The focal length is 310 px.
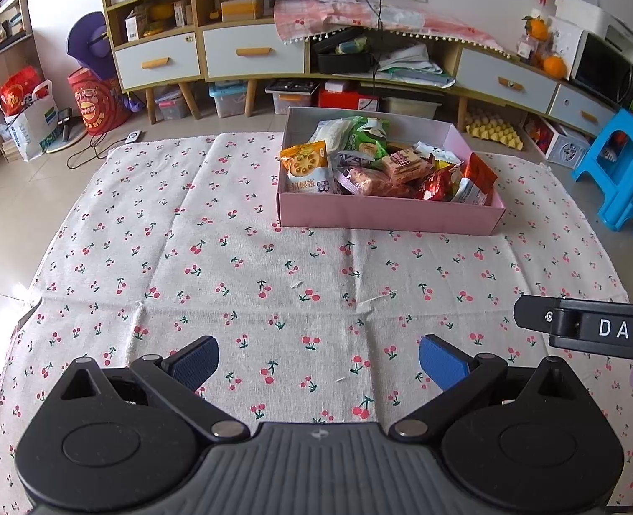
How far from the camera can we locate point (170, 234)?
313 millimetres

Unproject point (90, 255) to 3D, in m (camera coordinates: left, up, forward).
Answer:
(0.262, 0.004, 0.292)

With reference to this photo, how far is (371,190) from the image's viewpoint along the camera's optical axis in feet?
0.97

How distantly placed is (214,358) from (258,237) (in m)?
0.20

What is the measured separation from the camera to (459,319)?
0.26m

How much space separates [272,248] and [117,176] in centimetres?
28.6

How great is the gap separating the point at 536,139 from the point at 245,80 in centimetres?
134.0

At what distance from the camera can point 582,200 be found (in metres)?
0.95

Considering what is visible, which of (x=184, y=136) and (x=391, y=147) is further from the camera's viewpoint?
(x=184, y=136)

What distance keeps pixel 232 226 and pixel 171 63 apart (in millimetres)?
1016

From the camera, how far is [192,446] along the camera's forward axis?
0.05 metres

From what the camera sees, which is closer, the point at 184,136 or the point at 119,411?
the point at 119,411

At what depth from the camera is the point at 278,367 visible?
0.752ft

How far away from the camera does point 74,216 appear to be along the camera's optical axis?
1.086ft

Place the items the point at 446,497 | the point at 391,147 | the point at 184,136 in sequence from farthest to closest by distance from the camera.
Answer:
1. the point at 184,136
2. the point at 391,147
3. the point at 446,497

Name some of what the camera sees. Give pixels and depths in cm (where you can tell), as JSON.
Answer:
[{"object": "red pack", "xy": [478, 178], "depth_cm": 30.6}, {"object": "cherry-print cloth", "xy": [238, 274], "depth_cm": 28.3}, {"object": "green pack", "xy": [365, 136], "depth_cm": 36.2}, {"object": "pink box", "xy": [388, 219], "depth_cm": 31.4}, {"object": "blue plastic stool", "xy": [622, 169]}, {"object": "orange biscuit pack", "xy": [307, 169], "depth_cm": 30.2}]

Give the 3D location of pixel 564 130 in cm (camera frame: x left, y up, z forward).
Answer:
(-110.4, 57.8, 97.2)

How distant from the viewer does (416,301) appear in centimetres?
27.3
